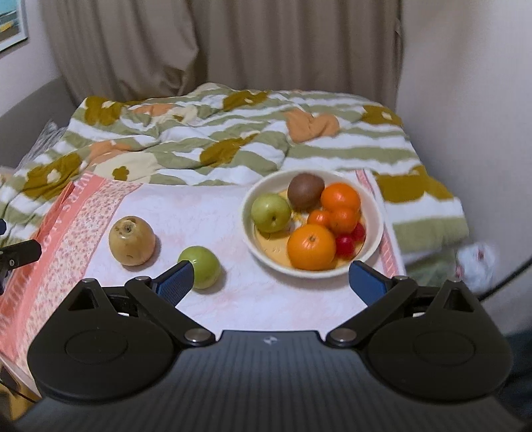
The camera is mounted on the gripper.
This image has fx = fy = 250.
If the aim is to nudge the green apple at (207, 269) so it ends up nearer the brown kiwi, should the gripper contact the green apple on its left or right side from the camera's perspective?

left

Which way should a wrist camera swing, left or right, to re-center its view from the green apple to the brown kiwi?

right

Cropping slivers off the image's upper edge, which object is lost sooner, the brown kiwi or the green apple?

the brown kiwi

